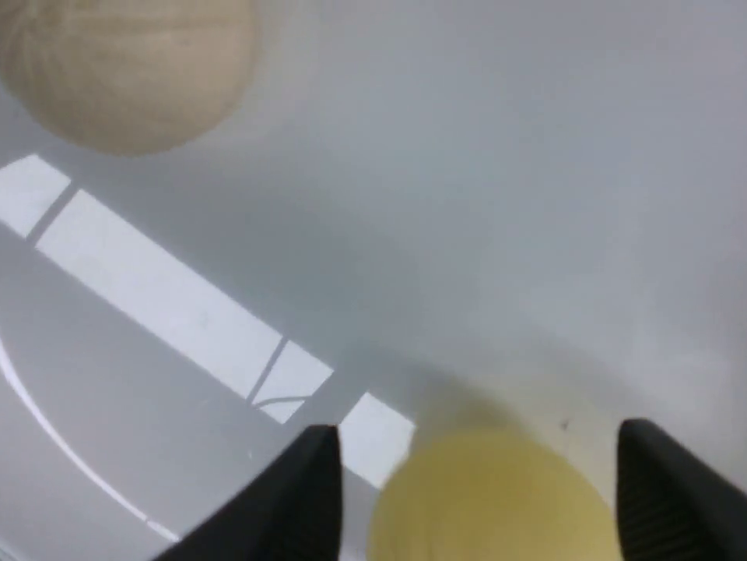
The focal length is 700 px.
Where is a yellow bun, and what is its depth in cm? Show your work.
Position in the image: (125, 71)
Opposite edges: (1, 77), (250, 77)
Size in pixels = 250 - 1 = 249 px
True size: about 5.0 cm
Depth = focal length * true size / size in pixels = 700 * 5.0 / 249 = 14.1 cm
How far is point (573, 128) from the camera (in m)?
0.162
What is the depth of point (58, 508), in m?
0.206
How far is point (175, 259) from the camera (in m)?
0.191
